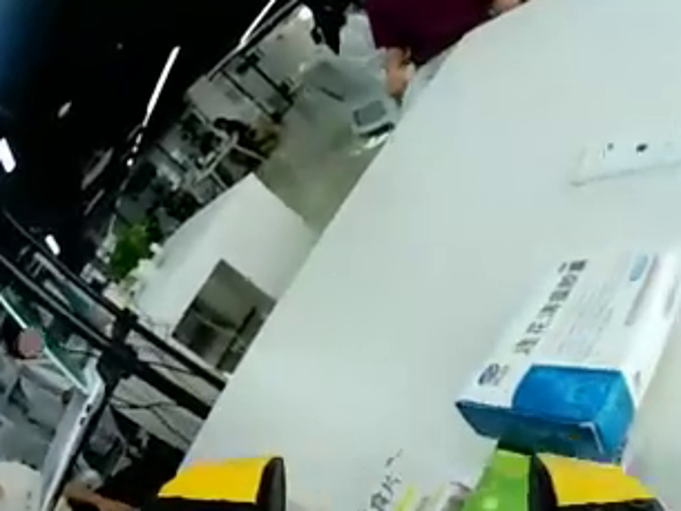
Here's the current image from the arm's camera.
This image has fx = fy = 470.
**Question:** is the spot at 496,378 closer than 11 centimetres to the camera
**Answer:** No.

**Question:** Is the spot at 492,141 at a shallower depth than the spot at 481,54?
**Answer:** Yes.

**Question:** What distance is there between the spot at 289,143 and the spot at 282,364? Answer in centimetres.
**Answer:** My estimate is 462.4 centimetres.

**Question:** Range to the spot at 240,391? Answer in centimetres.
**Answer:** That's 60.4 centimetres.

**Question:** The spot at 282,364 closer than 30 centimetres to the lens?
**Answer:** No.

